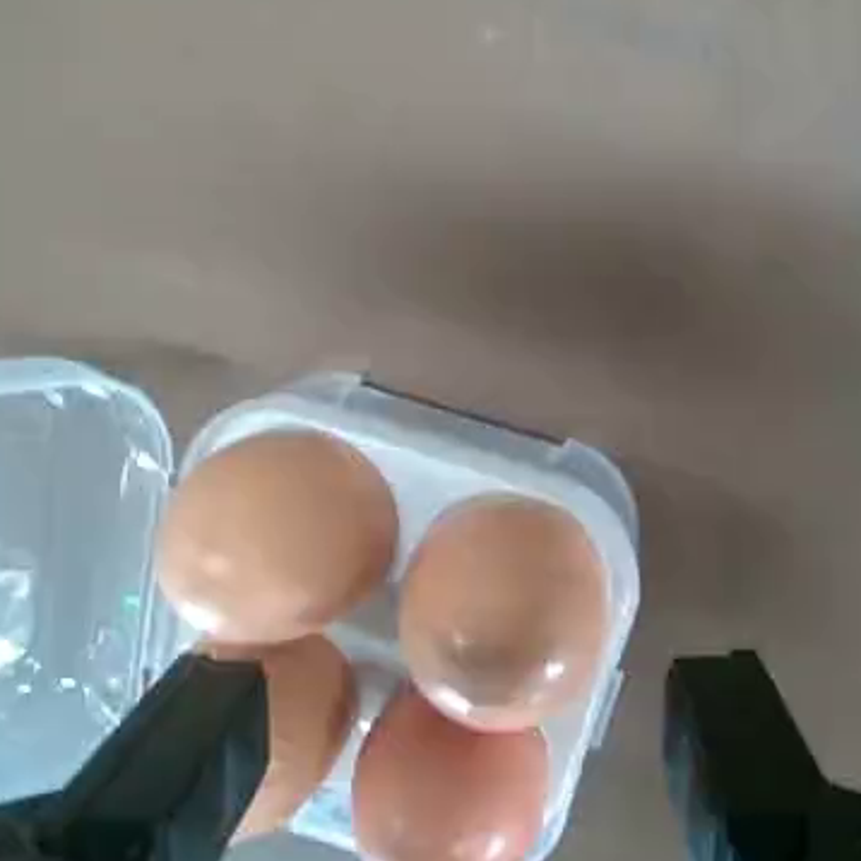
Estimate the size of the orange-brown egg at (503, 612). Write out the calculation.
Physical size ≈ 4.6 cm
Edges: (503, 496), (503, 729)
Apparent size = 729 - 496 = 233 px
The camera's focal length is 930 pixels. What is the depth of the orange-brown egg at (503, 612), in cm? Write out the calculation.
Distance = focal length * physical size / apparent size = 930 * 4.6 / 233 = 18.4 cm
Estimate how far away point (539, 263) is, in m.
0.21
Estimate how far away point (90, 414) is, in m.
0.20
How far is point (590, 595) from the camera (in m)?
0.19
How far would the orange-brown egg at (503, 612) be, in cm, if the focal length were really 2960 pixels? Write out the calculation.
Distance = focal length * physical size / apparent size = 2960 * 4.6 / 233 = 58.4 cm
